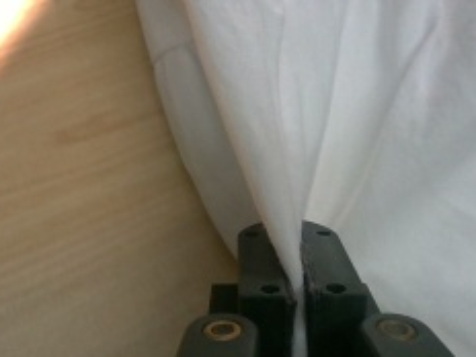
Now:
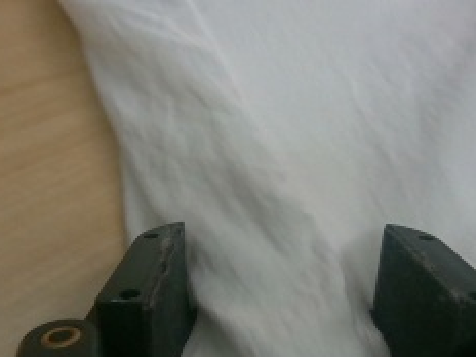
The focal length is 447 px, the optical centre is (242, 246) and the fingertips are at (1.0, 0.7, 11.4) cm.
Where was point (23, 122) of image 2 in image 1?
[141, 154]
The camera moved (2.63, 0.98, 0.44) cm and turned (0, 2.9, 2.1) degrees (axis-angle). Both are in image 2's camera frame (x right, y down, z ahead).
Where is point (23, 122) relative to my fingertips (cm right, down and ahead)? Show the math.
In image 1: (141, 154)
Lens distortion: small
Corrected for the turn = (141, 154) rotated by (0, -2.9, -2.1) degrees = (114, 157)
Shift in x = 114 - 23 = 91 px
Pixels from centre = 114 - 242 = -128 px
Depth = (focal length * move right - pixels from centre * move ahead) / shift = (447 * 2.63 - (-128) * 0.44) / 91 = (1175.61 - (-56.32)) / 91 = 1231.93 / 91 = 13.5 cm
Right of the camera = (x - centre x) * depth / focal length = (23 - 242) * 13.5 / 447 = -6.6 cm
Down from the camera = (y - centre y) * depth / focal length = (122 - 246) * 13.5 / 447 = -3.7 cm
Offset = (right, down, depth) - fingertips = (-6.6, -3.7, 13.5) - (1.0, 0.7, 11.4) = (-7.6, -4.4, 2.1) cm
Would the fingertips close on that exact spot? no
